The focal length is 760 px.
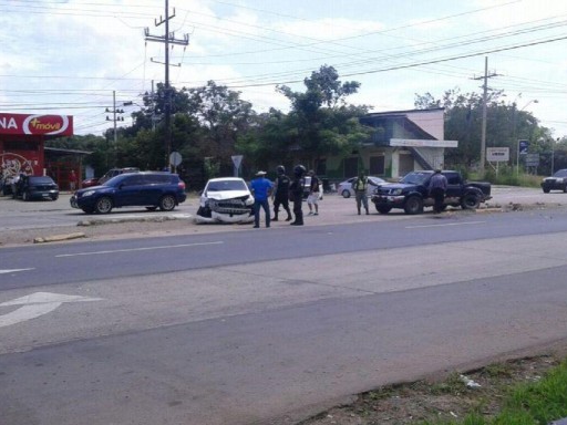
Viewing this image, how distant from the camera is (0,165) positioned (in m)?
51.3

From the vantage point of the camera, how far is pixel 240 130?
6309 centimetres

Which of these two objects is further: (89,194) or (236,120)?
(236,120)

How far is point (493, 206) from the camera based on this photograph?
107 ft

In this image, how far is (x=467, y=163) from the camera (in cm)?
7898

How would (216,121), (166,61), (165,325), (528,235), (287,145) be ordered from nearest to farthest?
(165,325) < (528,235) < (166,61) < (287,145) < (216,121)

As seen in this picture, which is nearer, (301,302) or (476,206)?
(301,302)

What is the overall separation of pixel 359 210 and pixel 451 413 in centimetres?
2325

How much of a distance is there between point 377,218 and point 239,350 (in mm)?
19479

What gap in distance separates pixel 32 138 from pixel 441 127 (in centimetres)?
3173

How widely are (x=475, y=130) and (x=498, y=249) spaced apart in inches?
2507

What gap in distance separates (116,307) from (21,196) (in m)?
37.7

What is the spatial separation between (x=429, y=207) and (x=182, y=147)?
105 feet

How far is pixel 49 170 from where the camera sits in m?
58.1

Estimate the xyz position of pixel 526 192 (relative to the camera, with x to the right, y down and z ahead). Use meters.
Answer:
(16.78, -1.42, 52.45)

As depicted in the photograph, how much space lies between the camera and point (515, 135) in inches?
3082

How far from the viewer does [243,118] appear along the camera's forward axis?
63.9 metres

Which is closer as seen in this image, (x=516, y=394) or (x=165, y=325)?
(x=516, y=394)

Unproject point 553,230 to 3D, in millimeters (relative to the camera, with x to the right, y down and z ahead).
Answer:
(7493, 507, 21096)

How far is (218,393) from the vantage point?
6.23m

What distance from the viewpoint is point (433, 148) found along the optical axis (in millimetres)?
60333

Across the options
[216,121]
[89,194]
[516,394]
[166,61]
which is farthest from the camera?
[216,121]

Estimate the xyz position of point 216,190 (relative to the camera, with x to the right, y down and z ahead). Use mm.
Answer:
(-2197, -709, 25066)
